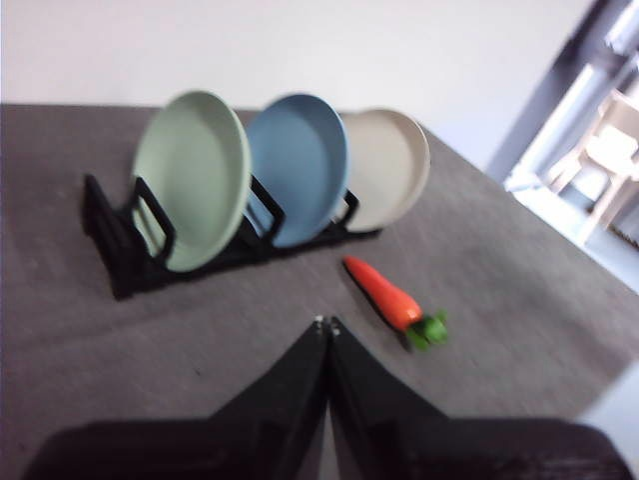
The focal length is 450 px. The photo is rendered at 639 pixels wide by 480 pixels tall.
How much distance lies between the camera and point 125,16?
2.265 ft

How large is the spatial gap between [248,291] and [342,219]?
0.622 feet

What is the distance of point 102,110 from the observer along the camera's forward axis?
2.421 feet

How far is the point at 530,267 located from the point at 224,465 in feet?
2.826

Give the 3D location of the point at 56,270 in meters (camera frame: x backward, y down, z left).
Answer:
(-0.476, 0.031, 0.282)

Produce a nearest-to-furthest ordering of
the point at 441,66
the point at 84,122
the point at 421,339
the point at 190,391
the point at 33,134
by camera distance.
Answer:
the point at 190,391
the point at 421,339
the point at 33,134
the point at 84,122
the point at 441,66

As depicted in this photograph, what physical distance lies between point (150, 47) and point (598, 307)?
0.878 meters

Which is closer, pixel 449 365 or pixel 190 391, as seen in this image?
pixel 190 391

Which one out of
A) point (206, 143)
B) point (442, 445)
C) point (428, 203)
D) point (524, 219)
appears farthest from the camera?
point (524, 219)

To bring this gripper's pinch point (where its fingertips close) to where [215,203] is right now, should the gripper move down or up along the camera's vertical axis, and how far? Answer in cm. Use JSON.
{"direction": "up", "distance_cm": 6.8}

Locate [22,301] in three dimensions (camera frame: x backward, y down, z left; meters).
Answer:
(-0.437, 0.058, 0.292)

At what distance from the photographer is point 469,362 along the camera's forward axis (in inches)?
23.02

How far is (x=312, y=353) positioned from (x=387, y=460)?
46 mm

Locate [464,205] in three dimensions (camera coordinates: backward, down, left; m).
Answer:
(-0.928, -0.072, -0.282)

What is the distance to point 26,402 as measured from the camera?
1.215 feet

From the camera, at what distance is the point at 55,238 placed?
0.507m

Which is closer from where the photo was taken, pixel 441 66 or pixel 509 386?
pixel 509 386

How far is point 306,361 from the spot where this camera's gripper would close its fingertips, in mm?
32

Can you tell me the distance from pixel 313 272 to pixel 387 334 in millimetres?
128

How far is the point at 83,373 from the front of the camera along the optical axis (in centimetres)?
40.4

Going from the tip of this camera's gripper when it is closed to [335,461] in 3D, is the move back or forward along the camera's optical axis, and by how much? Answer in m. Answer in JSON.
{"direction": "forward", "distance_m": 0.283}

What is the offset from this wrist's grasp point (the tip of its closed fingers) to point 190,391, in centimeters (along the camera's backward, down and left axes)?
(-29.2, 11.4, 12.7)

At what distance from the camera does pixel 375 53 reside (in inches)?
41.14

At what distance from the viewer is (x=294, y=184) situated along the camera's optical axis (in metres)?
0.598

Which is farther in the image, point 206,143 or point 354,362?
point 206,143

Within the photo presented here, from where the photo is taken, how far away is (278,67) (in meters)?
0.918

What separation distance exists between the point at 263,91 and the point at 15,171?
1.649 feet
